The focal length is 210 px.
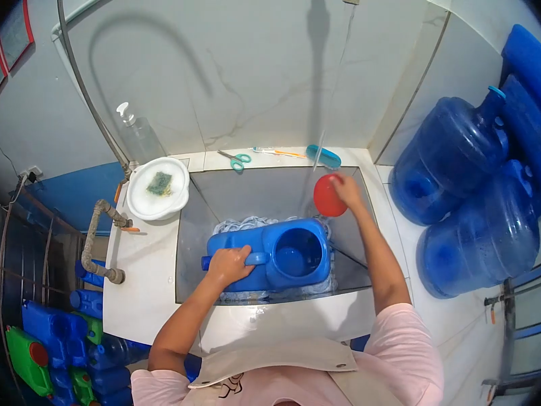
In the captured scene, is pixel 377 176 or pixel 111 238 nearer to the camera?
pixel 111 238

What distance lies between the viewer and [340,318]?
44.7 cm

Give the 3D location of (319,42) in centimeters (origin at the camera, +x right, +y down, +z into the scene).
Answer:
(11.4, -37.9, 37.4)

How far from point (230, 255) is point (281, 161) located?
361mm

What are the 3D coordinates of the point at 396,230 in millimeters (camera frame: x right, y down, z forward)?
(392, 85, 563)

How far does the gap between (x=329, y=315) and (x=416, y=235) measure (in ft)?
1.258

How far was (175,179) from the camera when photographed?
1.831ft

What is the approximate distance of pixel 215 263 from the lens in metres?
0.437

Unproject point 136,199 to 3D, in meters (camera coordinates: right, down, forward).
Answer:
(-0.384, -0.009, 0.507)

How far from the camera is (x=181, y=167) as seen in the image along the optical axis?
1.838 ft

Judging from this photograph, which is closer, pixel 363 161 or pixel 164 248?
pixel 164 248

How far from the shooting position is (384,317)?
0.848 feet

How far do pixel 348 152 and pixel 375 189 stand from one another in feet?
0.556

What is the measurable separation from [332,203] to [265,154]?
275mm

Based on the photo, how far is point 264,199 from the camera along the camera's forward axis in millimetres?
942

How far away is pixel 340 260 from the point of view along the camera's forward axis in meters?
0.887

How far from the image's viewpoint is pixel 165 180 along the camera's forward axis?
0.556 m

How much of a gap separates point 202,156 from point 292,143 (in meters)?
0.309

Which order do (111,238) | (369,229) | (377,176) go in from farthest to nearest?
(377,176) > (111,238) > (369,229)

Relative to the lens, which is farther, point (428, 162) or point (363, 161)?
point (363, 161)

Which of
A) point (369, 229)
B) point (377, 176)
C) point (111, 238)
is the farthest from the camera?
point (377, 176)

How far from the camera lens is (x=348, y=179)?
1.658 ft

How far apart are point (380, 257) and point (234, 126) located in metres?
0.529
